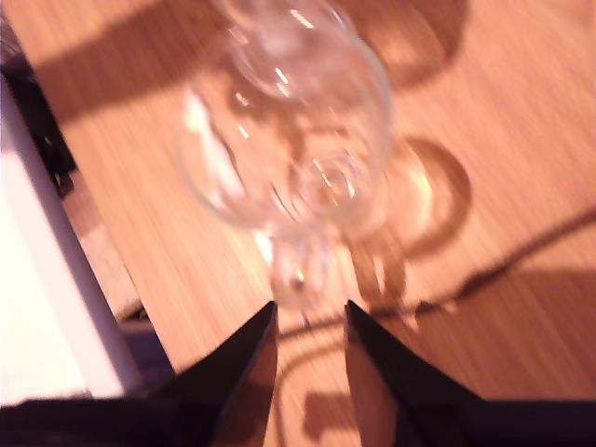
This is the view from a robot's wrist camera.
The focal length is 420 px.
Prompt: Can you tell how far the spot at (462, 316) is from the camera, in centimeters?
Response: I'd estimate 20.4 centimeters.

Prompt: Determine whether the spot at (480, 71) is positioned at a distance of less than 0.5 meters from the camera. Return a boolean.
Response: True

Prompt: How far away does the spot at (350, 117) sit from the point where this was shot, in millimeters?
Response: About 229 millimeters.

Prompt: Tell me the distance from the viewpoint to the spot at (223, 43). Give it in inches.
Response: The spot at (223, 43) sits about 9.9 inches away.

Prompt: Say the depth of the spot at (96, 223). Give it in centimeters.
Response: The spot at (96, 223) sits about 27.2 centimeters away.

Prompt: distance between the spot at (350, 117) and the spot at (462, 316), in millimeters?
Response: Straight line: 116 millimeters.

